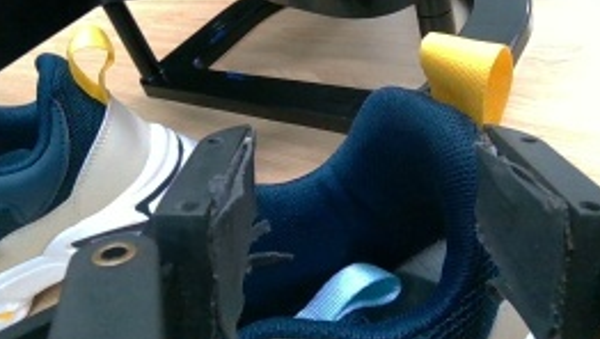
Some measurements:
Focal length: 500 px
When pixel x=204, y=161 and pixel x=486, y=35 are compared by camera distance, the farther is pixel x=486, y=35.
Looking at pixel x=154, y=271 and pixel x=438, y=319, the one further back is pixel x=438, y=319.
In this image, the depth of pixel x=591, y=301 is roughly 7.0 cm.
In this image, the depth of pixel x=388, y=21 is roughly 36.9 cm.
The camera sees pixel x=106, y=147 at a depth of 23.6 cm.
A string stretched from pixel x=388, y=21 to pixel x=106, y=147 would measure 23.0 cm.
